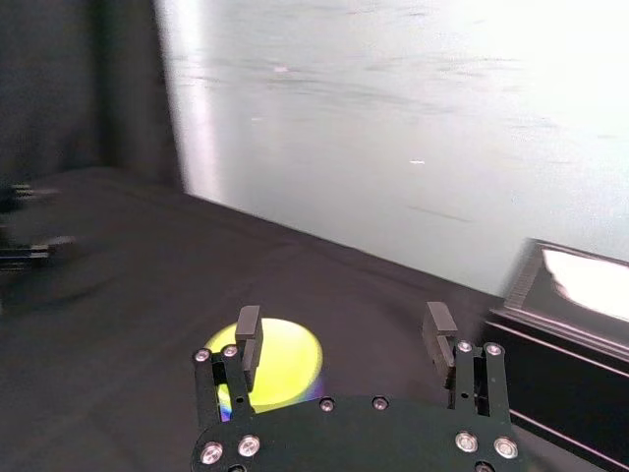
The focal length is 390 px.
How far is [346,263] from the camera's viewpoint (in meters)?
0.49

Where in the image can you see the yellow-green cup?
[276,363]

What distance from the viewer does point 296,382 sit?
201mm

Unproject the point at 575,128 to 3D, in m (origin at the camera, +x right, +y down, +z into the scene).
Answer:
(0.358, -0.159, 0.534)

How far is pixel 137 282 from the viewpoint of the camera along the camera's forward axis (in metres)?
0.46

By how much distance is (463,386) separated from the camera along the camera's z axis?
14.6cm

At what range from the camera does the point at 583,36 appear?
19.26 inches

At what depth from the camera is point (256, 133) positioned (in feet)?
2.98

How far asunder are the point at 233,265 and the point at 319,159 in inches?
16.11

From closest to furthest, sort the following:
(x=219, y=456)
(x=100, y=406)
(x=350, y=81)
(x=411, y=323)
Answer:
(x=219, y=456)
(x=100, y=406)
(x=411, y=323)
(x=350, y=81)

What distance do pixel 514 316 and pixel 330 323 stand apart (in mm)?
184

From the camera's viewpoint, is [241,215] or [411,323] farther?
[241,215]

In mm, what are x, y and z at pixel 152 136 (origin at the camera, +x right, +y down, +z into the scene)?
(-381, -244, 888)

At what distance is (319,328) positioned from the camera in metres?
0.39

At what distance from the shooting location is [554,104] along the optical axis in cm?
53.7

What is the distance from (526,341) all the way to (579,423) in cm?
6.7

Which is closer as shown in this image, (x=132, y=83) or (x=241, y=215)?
(x=241, y=215)

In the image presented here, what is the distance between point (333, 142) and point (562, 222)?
43.3 cm
